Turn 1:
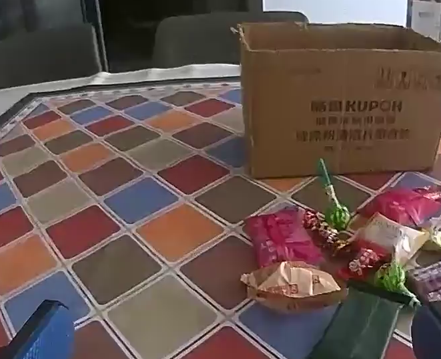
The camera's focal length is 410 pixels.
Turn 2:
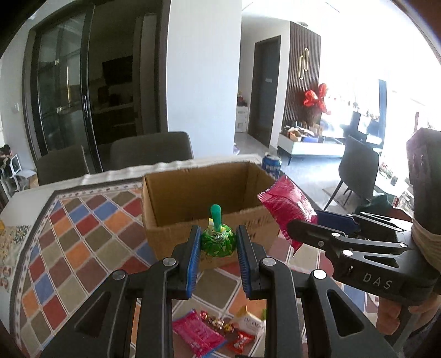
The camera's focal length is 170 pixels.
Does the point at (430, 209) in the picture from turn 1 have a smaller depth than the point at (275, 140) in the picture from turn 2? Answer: Yes
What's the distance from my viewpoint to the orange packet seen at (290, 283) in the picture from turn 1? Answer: 27.3cm
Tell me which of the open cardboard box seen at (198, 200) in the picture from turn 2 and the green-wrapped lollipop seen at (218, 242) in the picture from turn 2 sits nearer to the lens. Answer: The green-wrapped lollipop
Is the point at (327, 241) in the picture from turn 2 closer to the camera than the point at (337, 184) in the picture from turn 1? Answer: Yes
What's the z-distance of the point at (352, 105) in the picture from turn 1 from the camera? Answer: 41.3cm
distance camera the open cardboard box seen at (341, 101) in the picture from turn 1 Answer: 41.1cm
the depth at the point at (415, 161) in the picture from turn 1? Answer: 44.9cm
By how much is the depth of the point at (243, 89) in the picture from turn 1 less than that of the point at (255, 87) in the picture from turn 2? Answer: 260.4cm
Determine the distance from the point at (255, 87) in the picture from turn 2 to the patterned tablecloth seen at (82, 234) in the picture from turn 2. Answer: 364.6cm
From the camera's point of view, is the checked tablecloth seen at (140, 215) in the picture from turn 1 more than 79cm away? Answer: No
